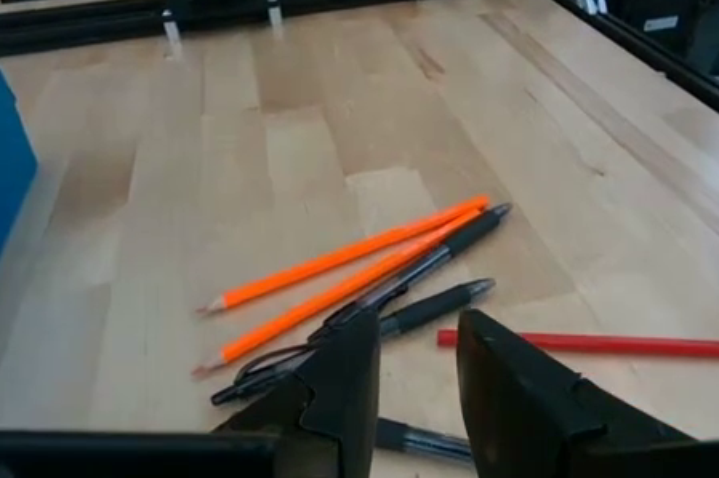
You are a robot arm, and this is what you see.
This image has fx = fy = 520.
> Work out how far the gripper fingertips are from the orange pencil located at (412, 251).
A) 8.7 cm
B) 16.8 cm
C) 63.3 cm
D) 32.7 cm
B) 16.8 cm
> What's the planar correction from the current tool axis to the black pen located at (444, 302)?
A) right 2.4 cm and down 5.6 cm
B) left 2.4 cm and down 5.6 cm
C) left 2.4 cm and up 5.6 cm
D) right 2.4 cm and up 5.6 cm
A) right 2.4 cm and down 5.6 cm
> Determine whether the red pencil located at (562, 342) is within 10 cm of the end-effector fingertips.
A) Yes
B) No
B) No
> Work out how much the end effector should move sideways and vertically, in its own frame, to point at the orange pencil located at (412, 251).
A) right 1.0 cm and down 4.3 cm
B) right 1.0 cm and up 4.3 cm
A) right 1.0 cm and down 4.3 cm
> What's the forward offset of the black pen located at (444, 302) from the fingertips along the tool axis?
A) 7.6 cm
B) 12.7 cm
B) 12.7 cm
